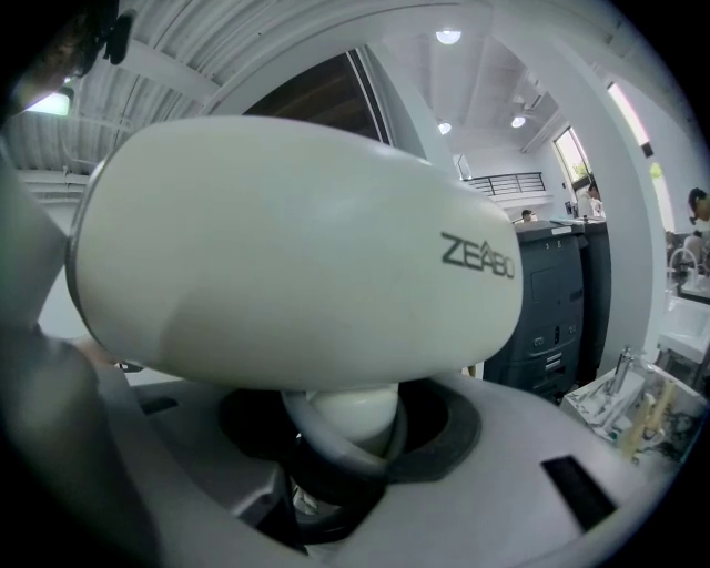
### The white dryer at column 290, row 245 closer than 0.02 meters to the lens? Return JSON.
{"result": false}

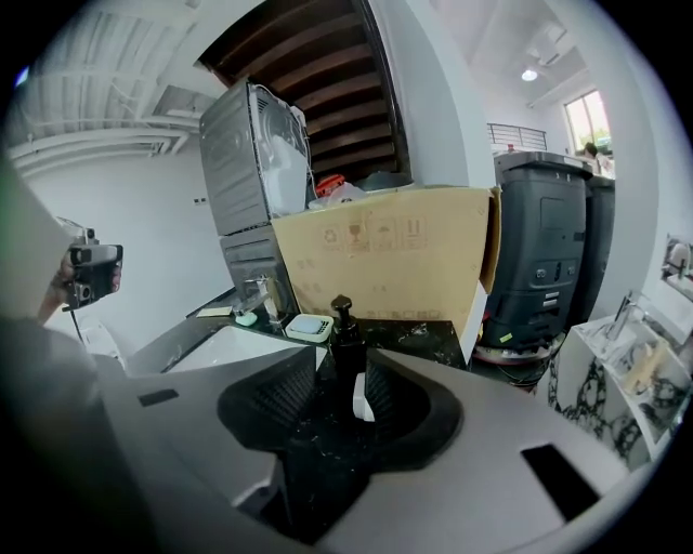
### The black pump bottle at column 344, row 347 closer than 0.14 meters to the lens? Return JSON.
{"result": false}

